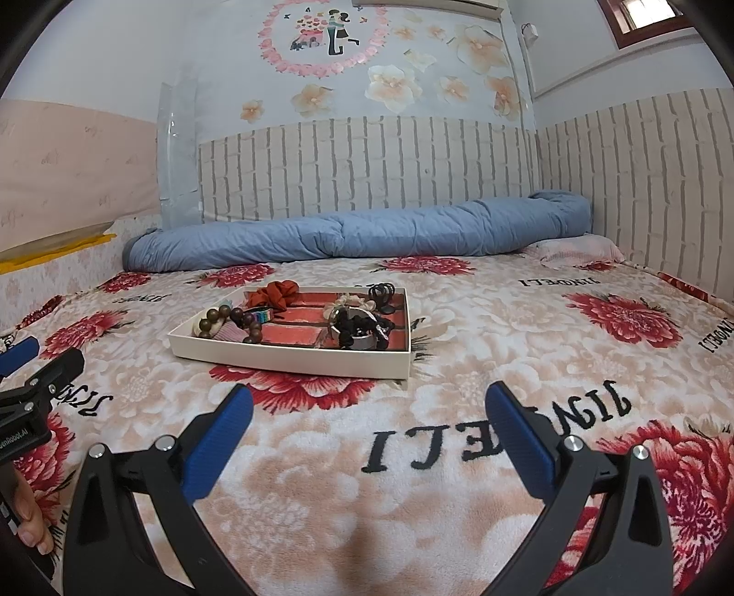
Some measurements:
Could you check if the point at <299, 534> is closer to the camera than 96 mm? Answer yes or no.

No

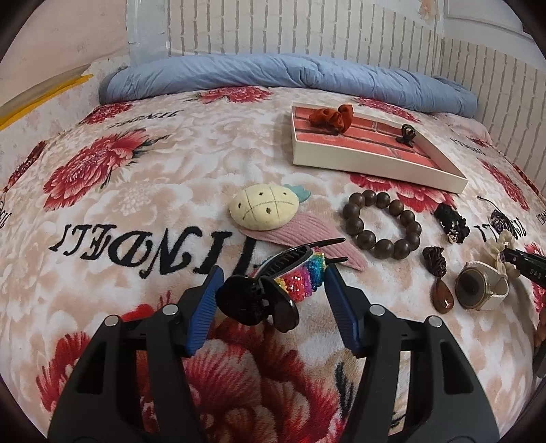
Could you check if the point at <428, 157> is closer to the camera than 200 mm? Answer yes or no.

No

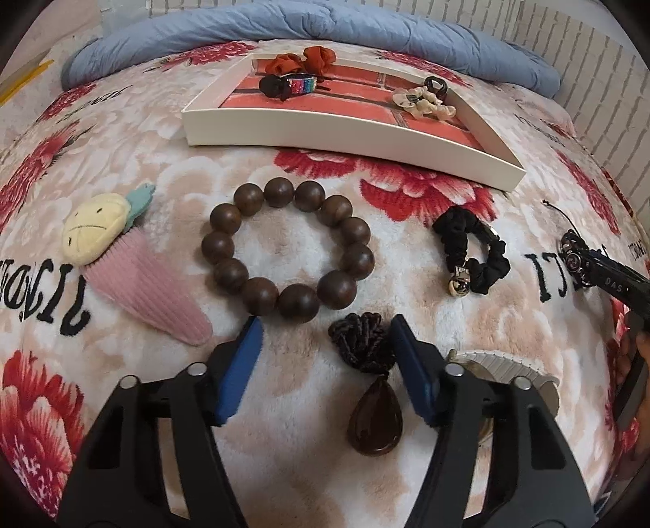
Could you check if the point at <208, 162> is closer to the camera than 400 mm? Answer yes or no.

Yes

